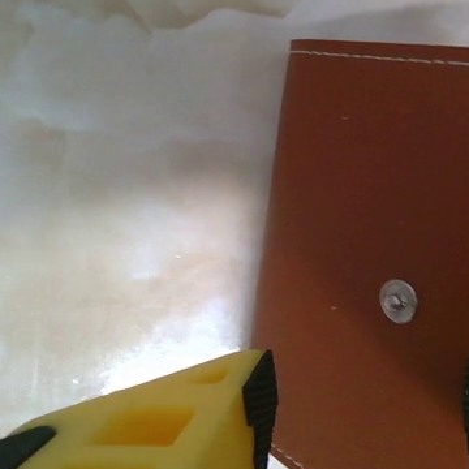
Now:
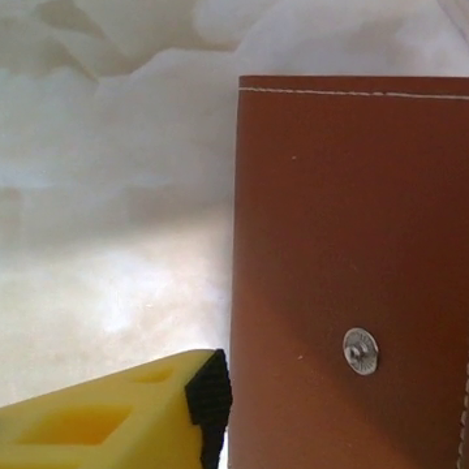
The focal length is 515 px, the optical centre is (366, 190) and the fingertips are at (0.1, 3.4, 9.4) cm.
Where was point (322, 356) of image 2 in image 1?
[357, 306]
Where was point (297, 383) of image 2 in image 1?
[332, 333]
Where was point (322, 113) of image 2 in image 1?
[382, 77]
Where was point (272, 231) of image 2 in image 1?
[318, 187]
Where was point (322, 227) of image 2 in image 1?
[373, 183]
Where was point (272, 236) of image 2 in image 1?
[318, 192]
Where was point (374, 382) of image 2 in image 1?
[411, 331]
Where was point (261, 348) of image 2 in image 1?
[293, 300]
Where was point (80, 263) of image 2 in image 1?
[115, 209]
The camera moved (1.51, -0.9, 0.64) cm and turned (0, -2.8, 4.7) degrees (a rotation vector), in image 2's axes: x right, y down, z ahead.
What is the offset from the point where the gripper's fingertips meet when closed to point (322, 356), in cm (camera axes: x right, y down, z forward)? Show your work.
Same point in image 1: (357, 306)
Lens distortion: small
With the camera's turn undone = (357, 306) rotated by (0, 2.8, -4.7) degrees = (392, 305)
Parallax in x = 392 − 322 = 70 px
Pixels from centre = 392 − 366 = 26 px
Depth = (focal length × move right − pixels from centre × move ahead) / parallax = (515 × 1.51 − 26 × 0.64) / 70 = (777.65 − 16.64) / 70 = 761.01 / 70 = 10.9 cm
Right of the camera = (x − centre x) × depth / focal length = (322 − 366) × 10.9 / 515 = -0.9 cm
Down from the camera = (y − centre y) × depth / focal length = (356 − 190) × 10.9 / 515 = 3.5 cm
From the fingertips = (right, down, depth) − fingertips = (-0.9, 3.5, 10.9) − (0.1, 3.4, 9.4) = (-1.0, 0.1, 1.5) cm
Between the fingers? maybe
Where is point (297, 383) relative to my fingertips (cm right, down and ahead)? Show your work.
Same point in image 1: (332, 333)
Lens distortion: small
With the camera's turn undone = (332, 333) rotated by (0, 2.8, -4.7) degrees = (369, 334)
Parallax in x = 369 − 297 = 72 px
Pixels from centre = 369 − 366 = 3 px
Depth = (focal length × move right − pixels from centre × move ahead) / parallax = (515 × 1.51 − 3 × 0.64) / 72 = (777.65 − 1.92) / 72 = 775.73 / 72 = 10.8 cm
Right of the camera = (x − centre x) × depth / focal length = (297 − 366) × 10.8 / 515 = -1.4 cm
Down from the camera = (y − centre y) × depth / focal length = (383 − 190) × 10.8 / 515 = 4.0 cm
From the fingertips = (right, down, depth) − fingertips = (-1.4, 4.0, 10.8) − (0.1, 3.4, 9.4) = (-1.5, 0.6, 1.4) cm
Between the fingers? maybe
